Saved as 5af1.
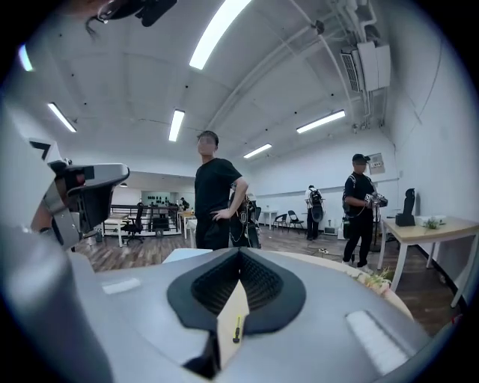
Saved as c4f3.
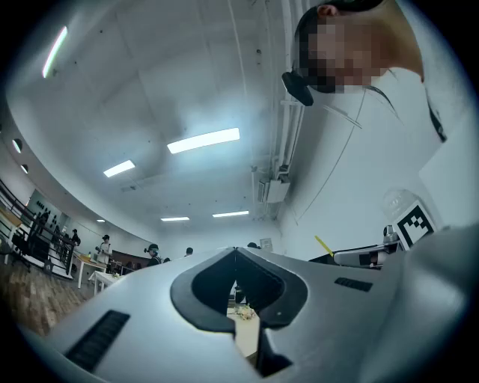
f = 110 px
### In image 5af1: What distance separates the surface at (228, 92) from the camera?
Estimated at 2.18 metres.

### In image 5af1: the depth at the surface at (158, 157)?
It's 3.48 metres away.

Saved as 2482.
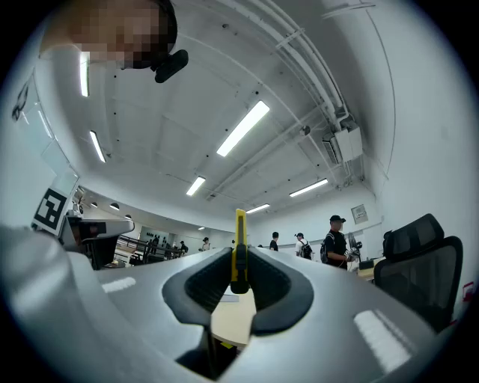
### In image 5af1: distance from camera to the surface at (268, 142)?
Roughly 4.17 metres from the viewpoint.

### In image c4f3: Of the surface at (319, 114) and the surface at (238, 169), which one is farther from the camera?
I'd go with the surface at (238, 169).

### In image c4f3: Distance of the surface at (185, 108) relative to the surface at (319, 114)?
~2.53 metres

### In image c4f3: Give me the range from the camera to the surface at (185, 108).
Its depth is about 1.88 metres.

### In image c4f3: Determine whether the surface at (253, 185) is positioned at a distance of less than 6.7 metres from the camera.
Yep.

